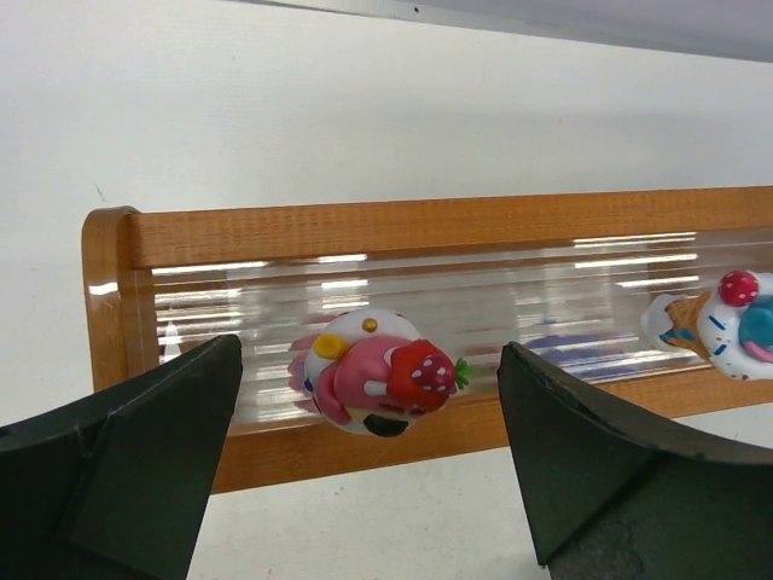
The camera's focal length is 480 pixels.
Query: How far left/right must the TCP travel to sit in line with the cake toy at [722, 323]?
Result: The TCP must translate sideways to align with the cake toy at [722, 323], by 12.7 centimeters to the right.
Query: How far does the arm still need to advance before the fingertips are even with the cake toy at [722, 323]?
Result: The forward offset of the cake toy at [722, 323] from the gripper's fingertips along the gripper's axis is 2.0 centimeters.
